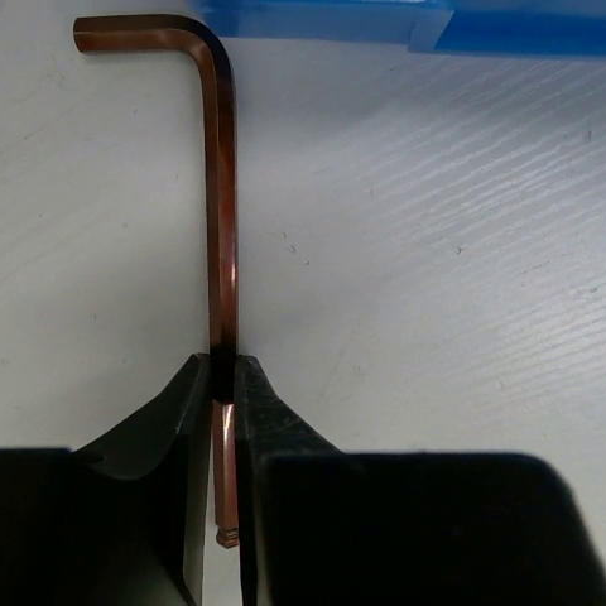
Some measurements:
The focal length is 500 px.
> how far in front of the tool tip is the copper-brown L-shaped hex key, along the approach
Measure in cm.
5.1
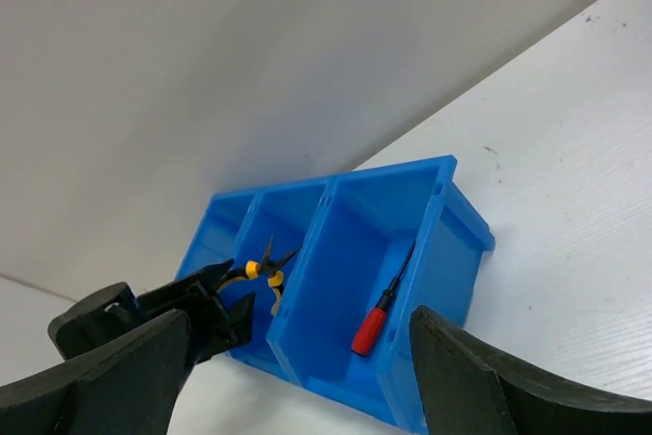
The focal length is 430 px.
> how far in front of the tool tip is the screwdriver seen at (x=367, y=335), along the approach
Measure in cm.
15.7
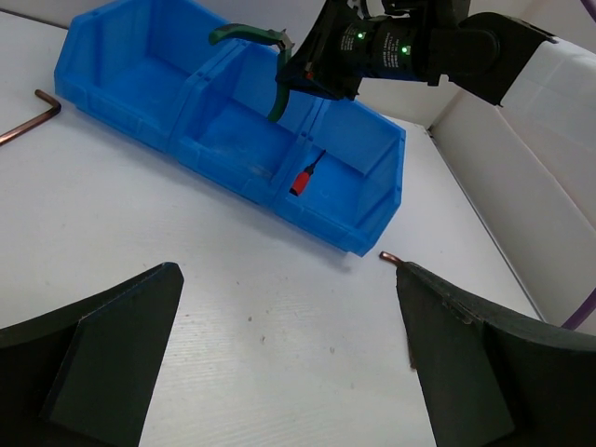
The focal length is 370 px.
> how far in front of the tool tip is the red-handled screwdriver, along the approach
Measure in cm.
34.9
